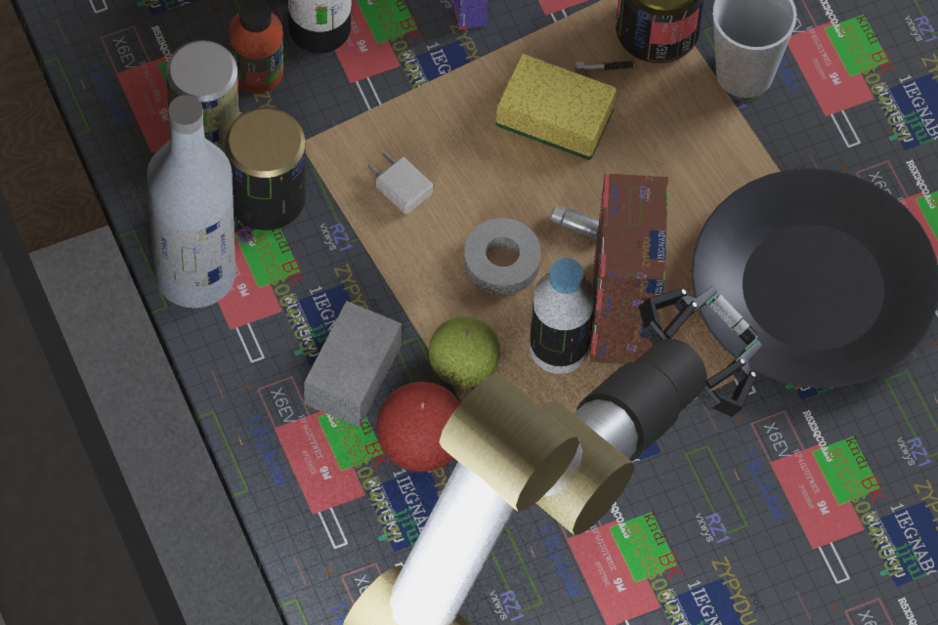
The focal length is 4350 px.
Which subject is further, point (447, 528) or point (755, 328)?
point (755, 328)

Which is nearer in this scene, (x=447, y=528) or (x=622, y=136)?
(x=447, y=528)

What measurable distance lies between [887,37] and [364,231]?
0.550 metres

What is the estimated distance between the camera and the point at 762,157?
163.00 inches

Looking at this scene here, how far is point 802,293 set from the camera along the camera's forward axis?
4.069 metres

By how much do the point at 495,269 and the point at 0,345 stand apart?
0.508 m

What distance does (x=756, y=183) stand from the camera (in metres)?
4.100

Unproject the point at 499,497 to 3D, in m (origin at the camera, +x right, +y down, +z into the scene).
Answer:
(0.025, 0.153, 3.601)

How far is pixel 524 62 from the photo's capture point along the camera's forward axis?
13.568 ft

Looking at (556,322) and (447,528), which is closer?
(447,528)

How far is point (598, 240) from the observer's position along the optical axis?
13.089ft

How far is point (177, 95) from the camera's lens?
13.188ft

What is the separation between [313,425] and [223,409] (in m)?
0.084

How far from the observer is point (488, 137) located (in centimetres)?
414.2

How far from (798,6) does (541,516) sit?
60.4 centimetres

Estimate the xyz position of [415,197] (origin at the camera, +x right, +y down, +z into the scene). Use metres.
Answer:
(-0.050, -0.108, 4.088)

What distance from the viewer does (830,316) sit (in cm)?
405.9
